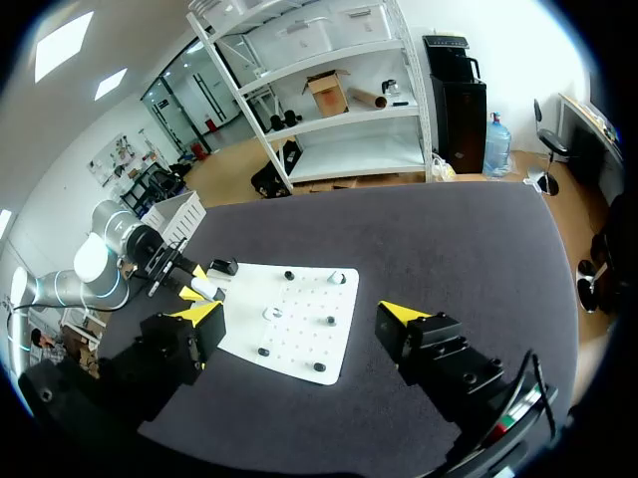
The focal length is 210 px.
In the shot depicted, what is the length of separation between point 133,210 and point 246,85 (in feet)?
10.70

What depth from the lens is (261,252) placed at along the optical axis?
0.39 m

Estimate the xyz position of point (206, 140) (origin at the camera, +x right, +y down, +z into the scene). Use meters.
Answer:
(-2.159, -1.983, 3.906)

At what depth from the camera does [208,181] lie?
2903 mm

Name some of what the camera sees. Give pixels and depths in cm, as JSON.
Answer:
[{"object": "board", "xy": [298, 343], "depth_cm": 24.4}]

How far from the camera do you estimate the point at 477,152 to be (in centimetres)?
103.4

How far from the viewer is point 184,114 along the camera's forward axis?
328.4cm

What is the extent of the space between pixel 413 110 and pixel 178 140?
4154 mm

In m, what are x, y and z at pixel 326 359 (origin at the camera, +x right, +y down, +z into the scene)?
(0.024, 0.153, 0.218)

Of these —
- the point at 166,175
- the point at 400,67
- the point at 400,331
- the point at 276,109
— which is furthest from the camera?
the point at 166,175

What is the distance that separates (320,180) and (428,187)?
1436 mm

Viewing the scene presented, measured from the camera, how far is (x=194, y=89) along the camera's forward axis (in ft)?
9.36

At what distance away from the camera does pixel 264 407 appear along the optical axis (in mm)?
199

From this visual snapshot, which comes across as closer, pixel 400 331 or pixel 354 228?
pixel 400 331

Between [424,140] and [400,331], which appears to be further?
[424,140]

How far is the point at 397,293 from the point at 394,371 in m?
0.10

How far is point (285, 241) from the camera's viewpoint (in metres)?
0.38

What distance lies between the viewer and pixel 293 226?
0.40 m
